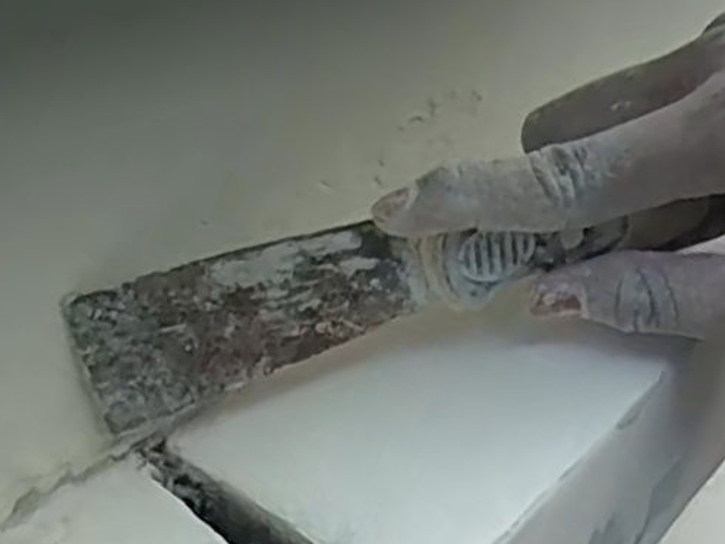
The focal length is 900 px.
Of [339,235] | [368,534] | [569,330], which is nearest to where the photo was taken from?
[368,534]

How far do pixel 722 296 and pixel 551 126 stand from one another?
0.06 m

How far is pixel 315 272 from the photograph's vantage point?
0.22m

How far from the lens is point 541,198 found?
0.688ft

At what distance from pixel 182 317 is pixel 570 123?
11.2cm

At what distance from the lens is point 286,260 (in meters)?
0.22

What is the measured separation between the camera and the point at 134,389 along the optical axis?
213 millimetres

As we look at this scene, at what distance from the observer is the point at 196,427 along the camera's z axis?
0.23 metres

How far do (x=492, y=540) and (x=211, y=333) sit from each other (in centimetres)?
8.1

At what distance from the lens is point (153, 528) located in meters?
0.21

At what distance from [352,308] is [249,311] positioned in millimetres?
27

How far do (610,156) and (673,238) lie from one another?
42 millimetres

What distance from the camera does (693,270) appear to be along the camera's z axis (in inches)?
8.75

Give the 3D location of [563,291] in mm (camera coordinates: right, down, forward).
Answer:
(52, 5, 231)

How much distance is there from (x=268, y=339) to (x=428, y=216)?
0.163 ft

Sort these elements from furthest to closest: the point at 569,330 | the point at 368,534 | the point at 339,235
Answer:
1. the point at 569,330
2. the point at 339,235
3. the point at 368,534

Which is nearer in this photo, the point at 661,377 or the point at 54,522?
the point at 54,522

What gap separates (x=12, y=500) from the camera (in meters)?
0.21

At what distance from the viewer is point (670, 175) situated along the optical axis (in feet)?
0.68

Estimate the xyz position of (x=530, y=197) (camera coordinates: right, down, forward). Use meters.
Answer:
(0.040, -0.018, 0.210)

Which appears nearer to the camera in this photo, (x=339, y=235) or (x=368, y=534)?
(x=368, y=534)

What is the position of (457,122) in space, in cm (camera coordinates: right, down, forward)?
(3.0, -4.6, 28.0)

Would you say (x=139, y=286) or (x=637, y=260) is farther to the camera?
(x=637, y=260)
